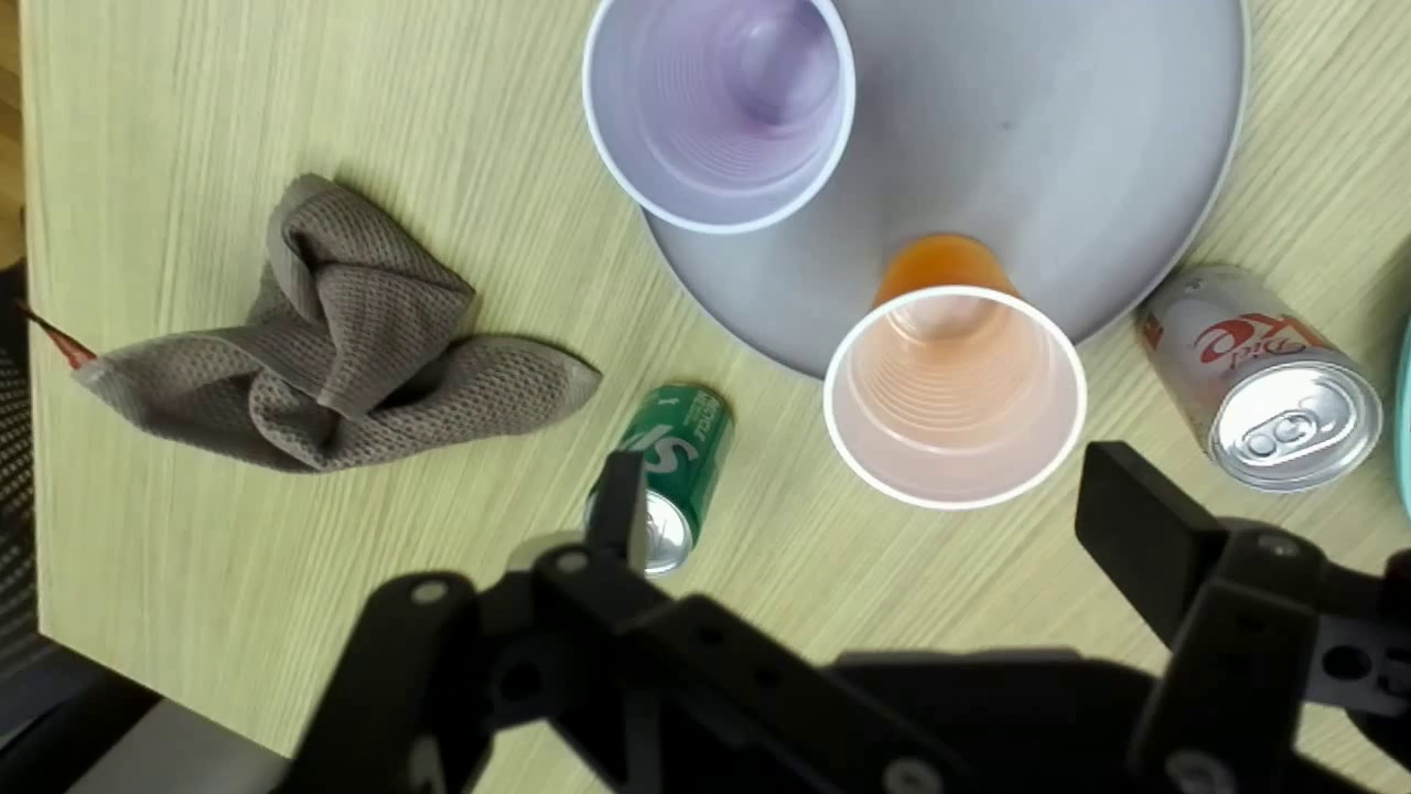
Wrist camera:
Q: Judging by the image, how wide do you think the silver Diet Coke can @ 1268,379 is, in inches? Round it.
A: About 2 in across.
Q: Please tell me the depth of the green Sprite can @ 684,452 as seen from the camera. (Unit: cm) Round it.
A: The green Sprite can @ 684,452 sits about 39 cm away.
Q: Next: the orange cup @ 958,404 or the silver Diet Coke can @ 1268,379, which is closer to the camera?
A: Going with the silver Diet Coke can.
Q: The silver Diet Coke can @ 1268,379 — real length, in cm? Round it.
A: I'd put the silver Diet Coke can @ 1268,379 at 11 cm.
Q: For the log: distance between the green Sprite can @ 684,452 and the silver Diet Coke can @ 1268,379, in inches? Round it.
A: Best guess: 9 in.
